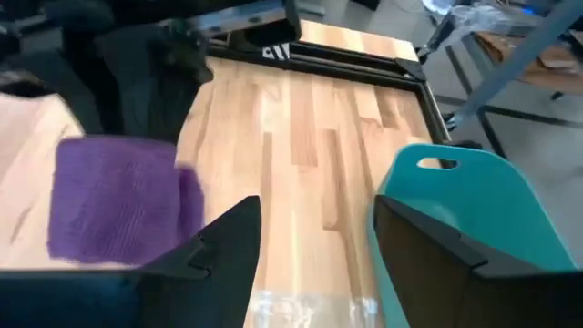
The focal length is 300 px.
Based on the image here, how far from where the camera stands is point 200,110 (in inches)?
18.44

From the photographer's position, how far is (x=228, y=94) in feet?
1.640

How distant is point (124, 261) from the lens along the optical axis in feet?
0.406

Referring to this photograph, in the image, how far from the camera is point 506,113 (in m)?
1.848

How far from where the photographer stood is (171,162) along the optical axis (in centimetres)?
13.9

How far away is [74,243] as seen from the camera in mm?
114

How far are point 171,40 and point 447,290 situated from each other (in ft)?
0.468

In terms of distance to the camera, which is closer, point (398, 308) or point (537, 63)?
point (398, 308)

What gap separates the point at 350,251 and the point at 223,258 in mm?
353

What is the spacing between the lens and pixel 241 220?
0.268 feet

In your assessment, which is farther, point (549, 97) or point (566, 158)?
point (549, 97)

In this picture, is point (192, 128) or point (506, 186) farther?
point (192, 128)

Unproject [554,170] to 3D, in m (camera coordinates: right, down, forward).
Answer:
(1.496, 0.049, 1.649)

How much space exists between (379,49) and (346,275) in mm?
513

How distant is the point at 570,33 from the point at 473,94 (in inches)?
30.18

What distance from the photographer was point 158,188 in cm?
13.1

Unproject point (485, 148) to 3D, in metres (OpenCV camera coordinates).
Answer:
(1.084, -0.078, 1.616)
